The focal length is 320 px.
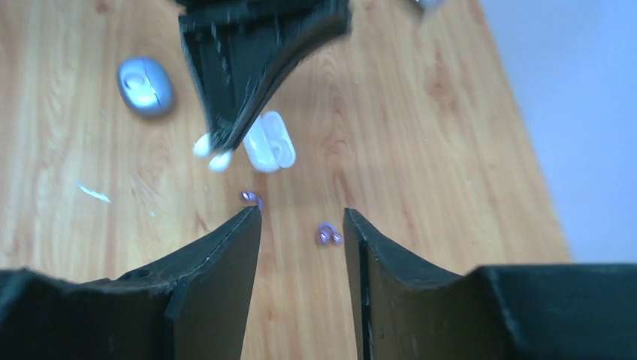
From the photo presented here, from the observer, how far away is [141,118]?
0.33 metres

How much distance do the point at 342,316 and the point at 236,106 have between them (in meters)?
0.24

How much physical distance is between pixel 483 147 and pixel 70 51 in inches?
20.65

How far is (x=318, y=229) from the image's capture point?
13.82 inches

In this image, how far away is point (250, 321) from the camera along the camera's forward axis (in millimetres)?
303

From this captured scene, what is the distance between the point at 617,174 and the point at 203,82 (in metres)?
0.51

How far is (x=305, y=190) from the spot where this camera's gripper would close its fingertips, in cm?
21.3

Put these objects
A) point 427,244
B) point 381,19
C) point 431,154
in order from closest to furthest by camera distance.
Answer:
point 427,244 → point 431,154 → point 381,19

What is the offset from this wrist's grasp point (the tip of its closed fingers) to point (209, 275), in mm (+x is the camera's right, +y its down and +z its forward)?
(-20, 6, -71)

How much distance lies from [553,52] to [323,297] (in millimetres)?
488

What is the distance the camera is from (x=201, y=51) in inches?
7.98

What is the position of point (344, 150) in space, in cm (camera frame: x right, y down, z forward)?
(3.6, -3.4, 39.4)

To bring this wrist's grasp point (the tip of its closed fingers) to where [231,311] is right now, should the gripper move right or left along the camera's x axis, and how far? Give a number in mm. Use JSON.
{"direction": "left", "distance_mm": 19}

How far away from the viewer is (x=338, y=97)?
415 millimetres

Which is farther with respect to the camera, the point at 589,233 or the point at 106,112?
the point at 589,233

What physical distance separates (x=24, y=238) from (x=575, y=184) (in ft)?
2.12

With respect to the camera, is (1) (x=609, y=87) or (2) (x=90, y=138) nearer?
(2) (x=90, y=138)

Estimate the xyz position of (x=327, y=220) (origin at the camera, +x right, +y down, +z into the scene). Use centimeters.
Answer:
(1.3, 4.7, 35.9)

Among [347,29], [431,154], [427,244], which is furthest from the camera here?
[431,154]

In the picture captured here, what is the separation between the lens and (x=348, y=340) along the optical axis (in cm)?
32.7

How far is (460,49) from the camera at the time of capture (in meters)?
0.52

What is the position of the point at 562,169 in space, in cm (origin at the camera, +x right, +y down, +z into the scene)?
(36.6, -1.2, 47.3)

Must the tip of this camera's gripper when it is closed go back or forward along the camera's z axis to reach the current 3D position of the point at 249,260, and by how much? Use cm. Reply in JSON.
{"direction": "back", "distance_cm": 3.2}

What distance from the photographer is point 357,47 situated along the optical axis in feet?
1.49

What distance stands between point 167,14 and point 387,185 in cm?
33.1

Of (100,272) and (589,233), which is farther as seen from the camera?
(589,233)

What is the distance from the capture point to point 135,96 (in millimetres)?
307
